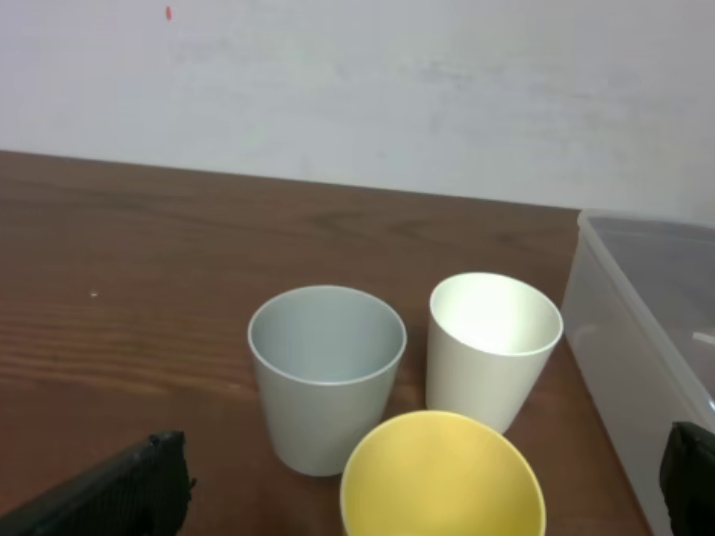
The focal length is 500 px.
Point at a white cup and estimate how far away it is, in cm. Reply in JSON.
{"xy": [495, 326], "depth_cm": 32.3}
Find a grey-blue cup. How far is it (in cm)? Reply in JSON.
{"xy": [325, 330], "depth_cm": 28.8}
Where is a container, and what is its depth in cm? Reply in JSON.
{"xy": [689, 334], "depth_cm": 43.5}
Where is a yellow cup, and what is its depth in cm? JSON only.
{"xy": [440, 490], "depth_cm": 22.6}
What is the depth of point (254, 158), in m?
0.577
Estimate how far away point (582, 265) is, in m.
0.359
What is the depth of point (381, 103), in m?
0.547
